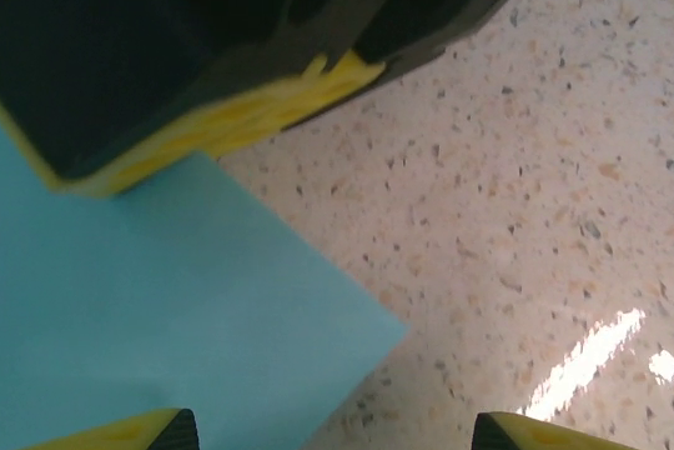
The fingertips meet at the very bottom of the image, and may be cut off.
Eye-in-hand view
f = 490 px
Tell me the sideways offset of the thin cyan-blue paper sheet at x=83, y=313 relative to the end effector. Reply in plain English.
Measured left/right from the fingertips, the thin cyan-blue paper sheet at x=83, y=313 sits 62 mm left.

Is the thin cyan-blue paper sheet at x=83, y=313 beyond where the jaws end up after a 43 mm advance along their pointing direction? True or false?
False.

